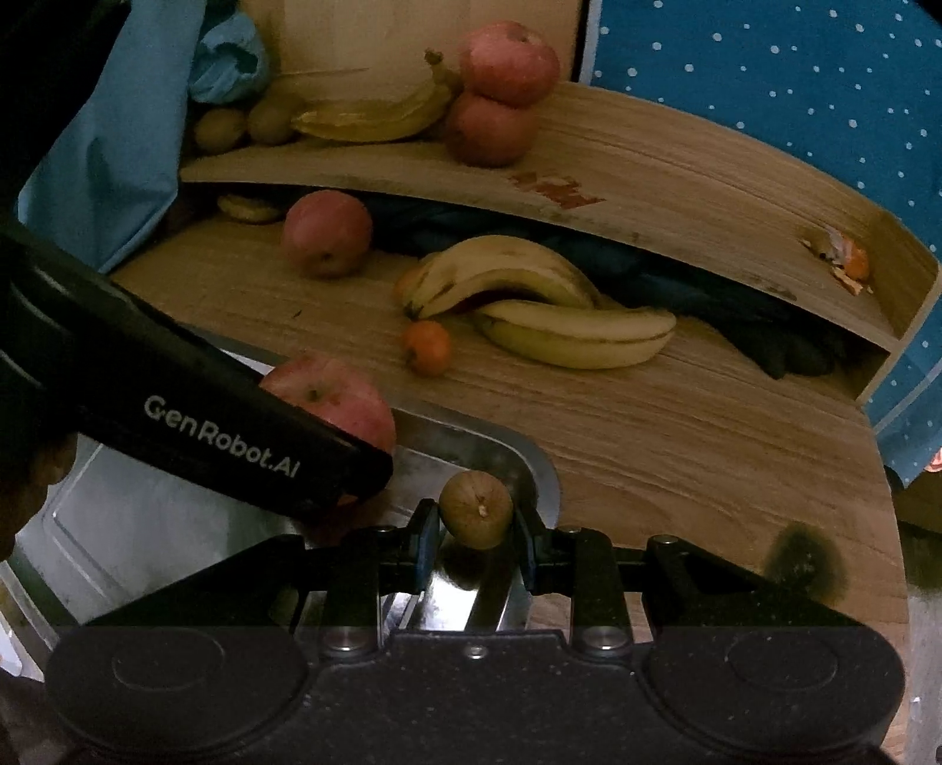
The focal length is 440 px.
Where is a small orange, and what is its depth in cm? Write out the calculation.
Position in the image: (427, 341)
Opposite edges: (421, 321), (434, 376)
Size in the image = sqrt((434 - 421)^2 + (376 - 321)^2) = 57 px
Real size ≈ 3.0 cm
Depth = focal length * real size / size in the image = 440 * 3.0 / 57 = 23.2 cm
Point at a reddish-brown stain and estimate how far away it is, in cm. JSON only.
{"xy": [564, 189], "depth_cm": 27.7}
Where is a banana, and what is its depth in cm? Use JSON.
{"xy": [482, 264], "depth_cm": 24.3}
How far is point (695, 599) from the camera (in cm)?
6.5
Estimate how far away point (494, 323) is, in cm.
25.2
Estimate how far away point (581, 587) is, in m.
0.075
